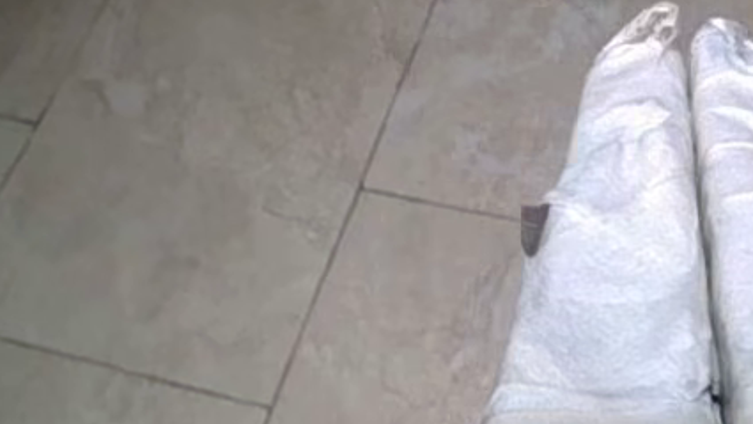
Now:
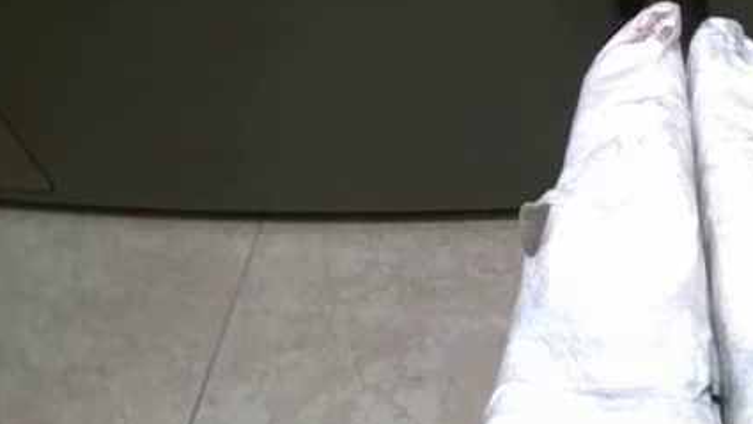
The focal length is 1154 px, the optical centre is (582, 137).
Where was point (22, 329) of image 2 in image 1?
out of view
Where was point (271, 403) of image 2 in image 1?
[490, 6]
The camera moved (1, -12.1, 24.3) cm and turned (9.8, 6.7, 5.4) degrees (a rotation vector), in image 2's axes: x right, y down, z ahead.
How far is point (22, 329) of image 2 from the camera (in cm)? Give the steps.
Match in image 1: out of view, so can't triangulate
Depth ≈ 92.1 cm
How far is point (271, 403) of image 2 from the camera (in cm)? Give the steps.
Match in image 1: (490, 6)
Lens distortion: small
With the camera's turn undone = (490, 6) rotated by (-9.8, -6.7, -5.4) degrees = (350, 219)
Disparity in y = 219 - 403 = -184 px
Pixels from centre = 219 - 137 = 82 px
Depth = (focal length * move down - pixels from centre * move ahead) / disparity = (1154 * (-12.1) - 82 * 24.3) / (-184) = (-13963.4 - 1992.6) / (-184) = -15956 / (-184) = 86.7 cm
